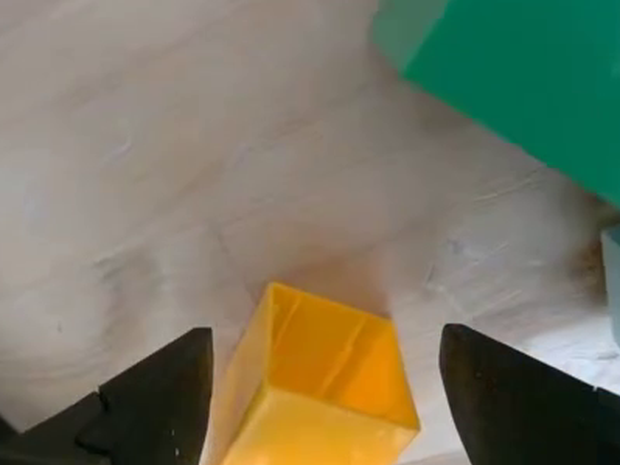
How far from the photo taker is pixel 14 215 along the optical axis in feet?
0.307

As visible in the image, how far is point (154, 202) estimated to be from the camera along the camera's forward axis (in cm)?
9.3

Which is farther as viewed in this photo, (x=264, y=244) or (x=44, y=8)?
(x=264, y=244)

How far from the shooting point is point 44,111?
84 millimetres

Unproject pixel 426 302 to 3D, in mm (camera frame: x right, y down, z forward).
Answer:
(24, 15, 106)

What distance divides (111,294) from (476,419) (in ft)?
0.248

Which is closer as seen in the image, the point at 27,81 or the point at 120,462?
the point at 120,462

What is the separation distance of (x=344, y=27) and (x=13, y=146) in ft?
0.199

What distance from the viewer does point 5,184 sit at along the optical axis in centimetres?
9.0

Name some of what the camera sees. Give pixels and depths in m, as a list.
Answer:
- yellow brick (311, 392): 0.082 m
- green brick (585, 109): 0.056 m

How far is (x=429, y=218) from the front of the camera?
9.6cm

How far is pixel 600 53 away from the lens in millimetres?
53

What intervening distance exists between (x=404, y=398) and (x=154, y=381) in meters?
0.043

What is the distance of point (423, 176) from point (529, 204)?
0.068 ft

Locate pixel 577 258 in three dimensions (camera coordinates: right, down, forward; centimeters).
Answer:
(5.2, 0.5, 10.1)

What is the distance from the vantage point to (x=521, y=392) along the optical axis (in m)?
0.077

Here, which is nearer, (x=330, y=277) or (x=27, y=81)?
(x=27, y=81)

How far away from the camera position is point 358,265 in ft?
0.332
